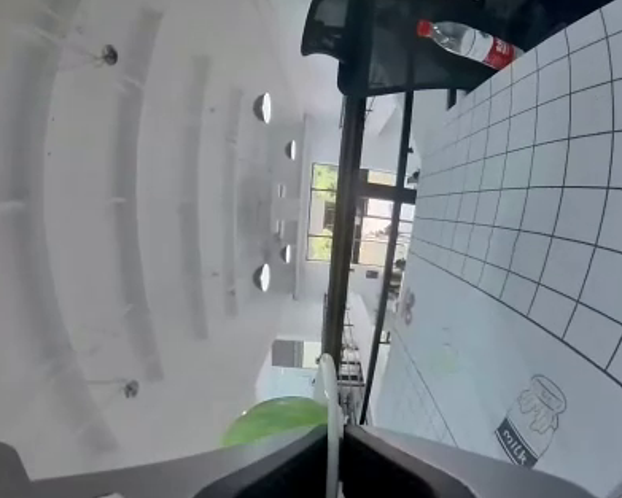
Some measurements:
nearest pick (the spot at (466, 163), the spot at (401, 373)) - the spot at (466, 163)
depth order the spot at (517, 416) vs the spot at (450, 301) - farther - the spot at (450, 301)
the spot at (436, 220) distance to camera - 63 centimetres
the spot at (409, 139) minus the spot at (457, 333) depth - 45 centimetres
